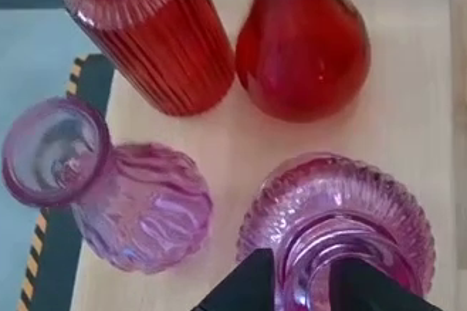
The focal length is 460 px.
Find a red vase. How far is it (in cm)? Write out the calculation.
Location: (301, 53)
Endpoints: (242, 28), (361, 18)
Size in pixels = √((361 - 242)² + (28 - 18)²) = 119 px
True size ≈ 5.4 cm
Distance = focal length · true size / size in pixels = 460 · 5.4 / 119 = 20.9 cm
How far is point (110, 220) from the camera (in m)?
0.176
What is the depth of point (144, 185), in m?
0.181
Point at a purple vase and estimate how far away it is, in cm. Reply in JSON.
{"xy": [131, 186], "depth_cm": 17.7}
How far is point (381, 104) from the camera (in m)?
0.247
